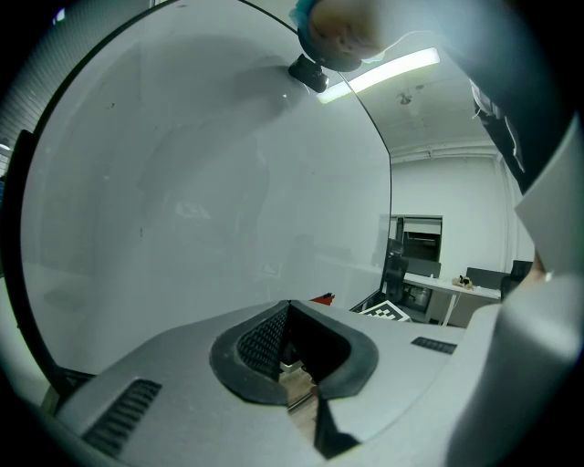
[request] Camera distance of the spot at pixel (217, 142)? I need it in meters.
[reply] I'd say 0.133 meters.
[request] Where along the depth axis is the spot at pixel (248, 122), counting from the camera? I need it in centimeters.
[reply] 15.3 centimeters, roughly.
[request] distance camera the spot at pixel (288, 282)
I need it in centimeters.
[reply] The depth is 22.1 centimeters.
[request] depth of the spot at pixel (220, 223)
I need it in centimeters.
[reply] Depth: 14.6 centimeters.
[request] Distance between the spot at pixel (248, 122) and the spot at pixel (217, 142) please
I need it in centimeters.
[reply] Straight line: 5.5 centimeters.
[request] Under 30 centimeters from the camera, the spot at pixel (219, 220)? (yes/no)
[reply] yes
